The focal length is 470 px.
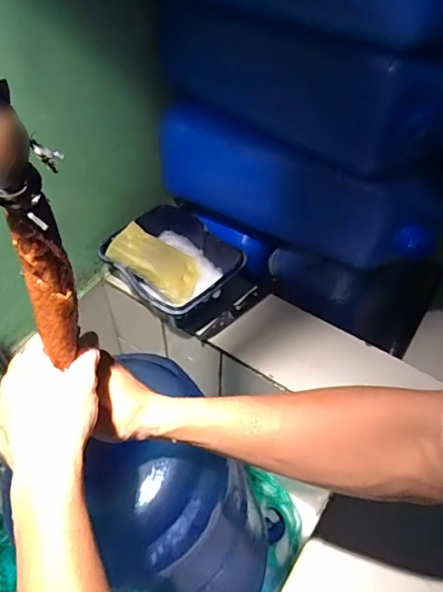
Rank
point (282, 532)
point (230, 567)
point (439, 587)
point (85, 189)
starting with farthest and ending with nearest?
1. point (282, 532)
2. point (85, 189)
3. point (230, 567)
4. point (439, 587)

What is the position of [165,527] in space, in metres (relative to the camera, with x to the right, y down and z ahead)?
(-0.053, 0.208, 0.446)

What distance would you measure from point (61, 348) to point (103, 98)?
0.46 meters

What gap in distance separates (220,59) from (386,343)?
73.8cm

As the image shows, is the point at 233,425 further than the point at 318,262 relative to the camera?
No

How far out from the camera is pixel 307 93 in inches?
22.07

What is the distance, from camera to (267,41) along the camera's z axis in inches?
20.81

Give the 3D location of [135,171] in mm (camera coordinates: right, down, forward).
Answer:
(-150, -215, 786)

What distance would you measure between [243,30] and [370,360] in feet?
1.56

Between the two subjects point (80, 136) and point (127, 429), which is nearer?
point (127, 429)

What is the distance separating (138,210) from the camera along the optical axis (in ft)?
2.76

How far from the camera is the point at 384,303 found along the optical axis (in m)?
1.06

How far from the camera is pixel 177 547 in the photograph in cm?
45.1

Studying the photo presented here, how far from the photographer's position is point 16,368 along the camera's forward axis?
0.38 m

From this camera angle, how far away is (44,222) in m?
0.29

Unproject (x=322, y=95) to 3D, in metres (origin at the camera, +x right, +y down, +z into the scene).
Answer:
(0.116, -0.237, 0.554)

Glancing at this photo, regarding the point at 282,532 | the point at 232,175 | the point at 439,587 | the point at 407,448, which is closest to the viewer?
the point at 407,448

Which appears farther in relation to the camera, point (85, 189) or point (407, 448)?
point (85, 189)

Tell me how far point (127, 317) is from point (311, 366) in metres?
0.39

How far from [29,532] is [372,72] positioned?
0.52 meters

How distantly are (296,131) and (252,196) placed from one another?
12.6 centimetres

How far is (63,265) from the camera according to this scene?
33.6 centimetres

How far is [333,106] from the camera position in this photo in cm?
56.0
